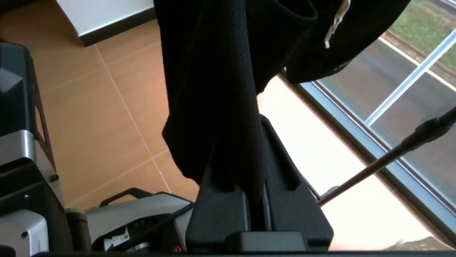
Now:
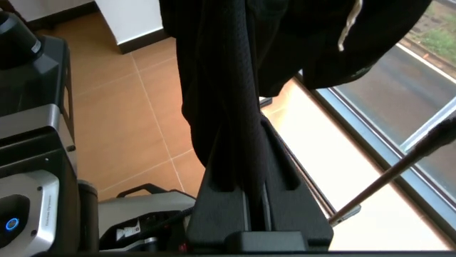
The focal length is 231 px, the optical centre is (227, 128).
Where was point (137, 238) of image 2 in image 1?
[127, 245]
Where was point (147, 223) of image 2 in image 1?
[135, 229]
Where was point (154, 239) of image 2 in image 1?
[145, 244]
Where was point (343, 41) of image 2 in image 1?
[329, 39]
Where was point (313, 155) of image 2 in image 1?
[295, 142]
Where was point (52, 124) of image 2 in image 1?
[27, 154]
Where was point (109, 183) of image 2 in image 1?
[88, 189]
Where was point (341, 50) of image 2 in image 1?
[327, 47]
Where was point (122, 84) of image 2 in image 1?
[90, 81]
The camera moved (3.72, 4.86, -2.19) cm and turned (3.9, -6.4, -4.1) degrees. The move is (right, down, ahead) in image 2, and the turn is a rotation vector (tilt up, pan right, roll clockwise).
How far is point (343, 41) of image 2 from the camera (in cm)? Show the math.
Same point in image 1: (329, 39)
Lens distortion: small
With the camera's turn undone = (329, 39) rotated by (-3.9, 6.4, 4.1) degrees = (365, 61)
Disparity in x = 365 - 343 = 22 px
Pixels from centre = 365 - 227 = 138 px
Depth = (focal length * move right - pixels from centre * move ahead) / disparity = (231 * 3.72 - 138 * (-2.19)) / 22 = (859.32 - (-302.22)) / 22 = 1161.54 / 22 = 52.8 cm
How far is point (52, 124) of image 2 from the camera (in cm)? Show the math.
Same point in image 1: (27, 154)
Lens distortion: too large to triangulate
Estimated depth ≈ 37.4 cm
